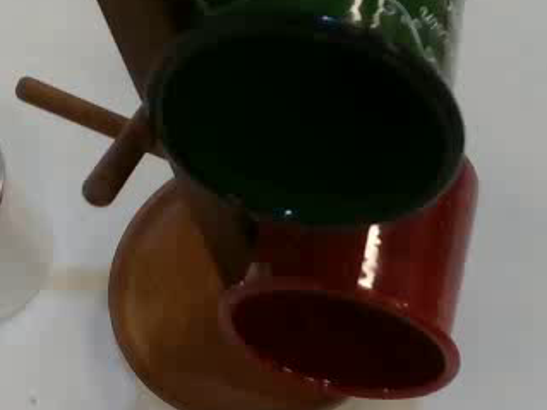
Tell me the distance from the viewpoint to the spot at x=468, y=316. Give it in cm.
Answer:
Roughly 50.0 cm from the viewpoint.
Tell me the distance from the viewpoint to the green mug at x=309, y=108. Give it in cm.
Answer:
Roughly 31.8 cm from the viewpoint.
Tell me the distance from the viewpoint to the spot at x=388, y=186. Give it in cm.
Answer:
Roughly 31.8 cm from the viewpoint.
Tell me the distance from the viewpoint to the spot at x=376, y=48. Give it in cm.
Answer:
Roughly 26.6 cm from the viewpoint.
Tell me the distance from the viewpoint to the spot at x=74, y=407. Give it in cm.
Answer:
Roughly 50.9 cm from the viewpoint.
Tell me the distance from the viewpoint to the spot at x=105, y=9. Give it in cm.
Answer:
Roughly 30.8 cm from the viewpoint.
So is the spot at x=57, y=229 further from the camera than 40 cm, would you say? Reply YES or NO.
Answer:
YES
